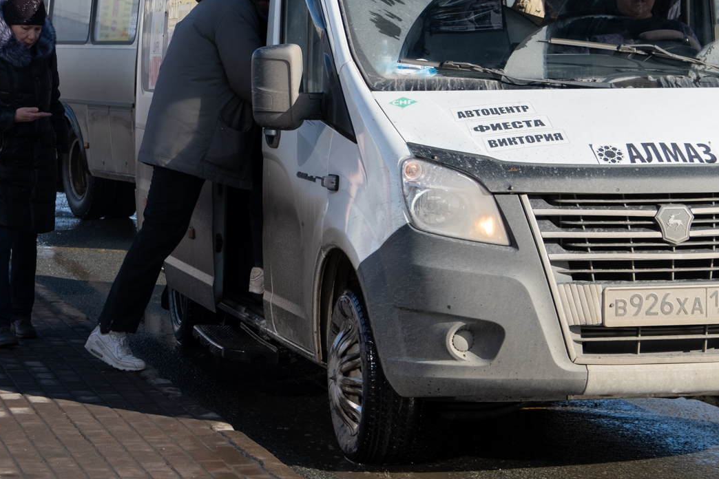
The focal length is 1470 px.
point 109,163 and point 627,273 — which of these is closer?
point 627,273

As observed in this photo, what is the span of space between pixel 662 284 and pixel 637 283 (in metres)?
0.09

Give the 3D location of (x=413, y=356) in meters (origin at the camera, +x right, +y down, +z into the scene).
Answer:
(0.18, 0.40, 5.09)

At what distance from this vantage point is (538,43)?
568cm

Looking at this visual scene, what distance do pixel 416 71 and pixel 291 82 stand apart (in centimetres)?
47

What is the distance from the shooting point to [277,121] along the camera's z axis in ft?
18.3

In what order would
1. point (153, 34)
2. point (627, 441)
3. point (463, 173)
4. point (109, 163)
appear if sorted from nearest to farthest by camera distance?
point (463, 173)
point (627, 441)
point (153, 34)
point (109, 163)

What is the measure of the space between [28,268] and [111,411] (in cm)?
163

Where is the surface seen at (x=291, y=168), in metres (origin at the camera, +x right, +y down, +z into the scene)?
(-0.28, -0.29, 5.98)

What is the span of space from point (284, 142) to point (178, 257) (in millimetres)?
1752

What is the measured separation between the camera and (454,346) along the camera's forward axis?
199 inches

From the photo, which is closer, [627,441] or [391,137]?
[391,137]

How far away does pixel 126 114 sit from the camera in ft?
41.2

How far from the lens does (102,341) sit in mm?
7007

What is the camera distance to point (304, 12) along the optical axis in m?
5.97

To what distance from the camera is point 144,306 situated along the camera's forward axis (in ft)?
22.8

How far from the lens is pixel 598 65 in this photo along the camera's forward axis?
18.5 feet

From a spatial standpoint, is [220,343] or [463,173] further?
[220,343]

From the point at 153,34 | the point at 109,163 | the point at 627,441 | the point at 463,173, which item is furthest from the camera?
the point at 109,163

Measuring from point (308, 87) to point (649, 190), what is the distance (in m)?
1.57

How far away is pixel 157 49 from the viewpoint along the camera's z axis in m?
7.97

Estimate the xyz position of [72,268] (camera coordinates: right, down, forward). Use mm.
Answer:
(-2137, 221, 10835)

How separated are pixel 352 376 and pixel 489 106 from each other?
1.13 metres
